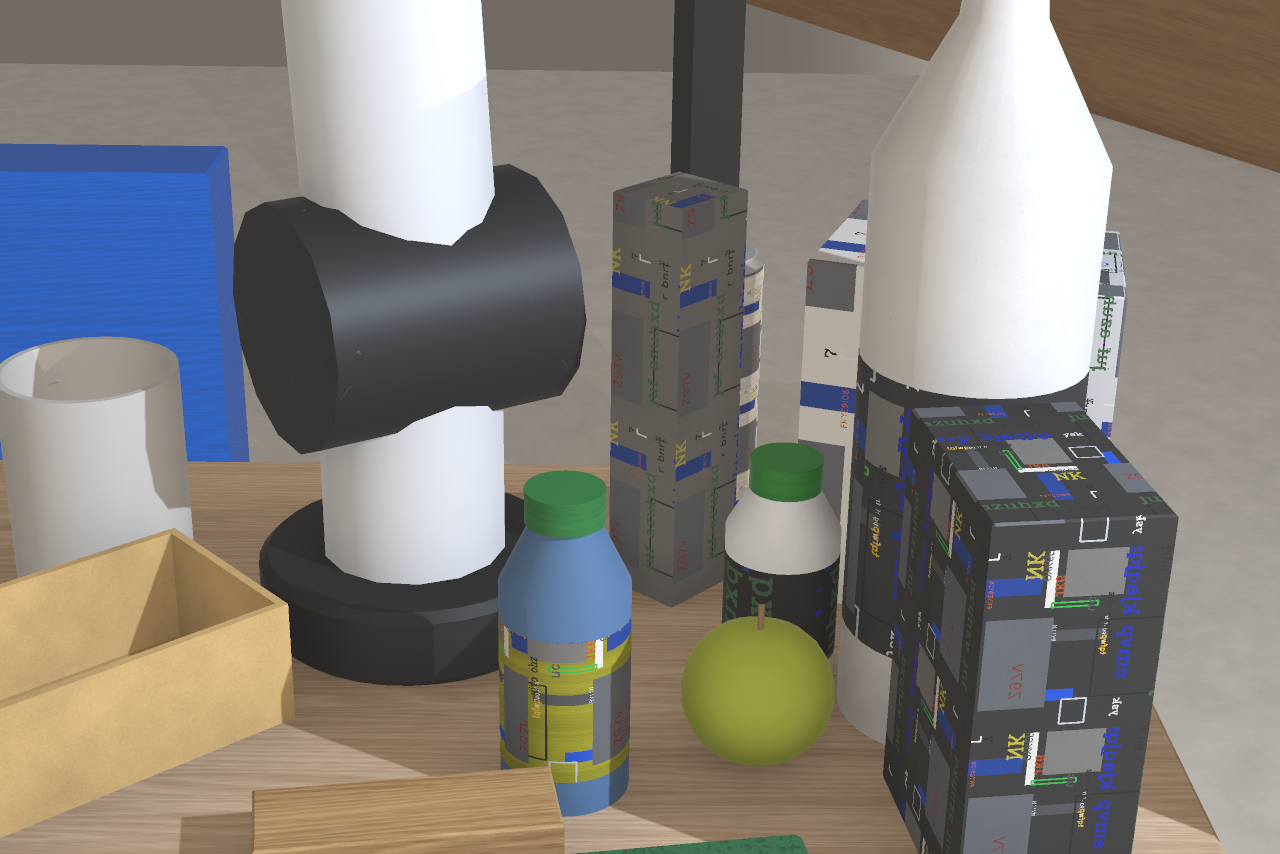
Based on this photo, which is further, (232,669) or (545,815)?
(232,669)

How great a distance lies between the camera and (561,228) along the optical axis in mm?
805

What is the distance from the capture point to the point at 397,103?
755mm

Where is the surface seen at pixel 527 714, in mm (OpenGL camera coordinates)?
(-41, -106, -721)

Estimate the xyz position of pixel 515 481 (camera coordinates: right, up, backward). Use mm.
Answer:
(-64, -28, -1006)

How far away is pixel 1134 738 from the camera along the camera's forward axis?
655 mm

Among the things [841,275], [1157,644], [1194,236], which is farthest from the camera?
[1194,236]

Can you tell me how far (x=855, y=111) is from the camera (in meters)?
4.944

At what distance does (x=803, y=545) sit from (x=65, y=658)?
0.310 meters

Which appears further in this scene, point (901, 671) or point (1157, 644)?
point (901, 671)

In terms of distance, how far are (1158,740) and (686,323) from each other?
259 mm

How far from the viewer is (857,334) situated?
838mm

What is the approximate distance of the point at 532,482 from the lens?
711mm

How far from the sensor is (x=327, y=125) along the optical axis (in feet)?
2.504

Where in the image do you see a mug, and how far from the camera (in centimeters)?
(91, 447), 81.3 centimeters

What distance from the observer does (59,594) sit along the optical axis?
2.630ft

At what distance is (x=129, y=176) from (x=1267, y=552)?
1624mm

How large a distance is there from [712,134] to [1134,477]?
154.0 centimetres
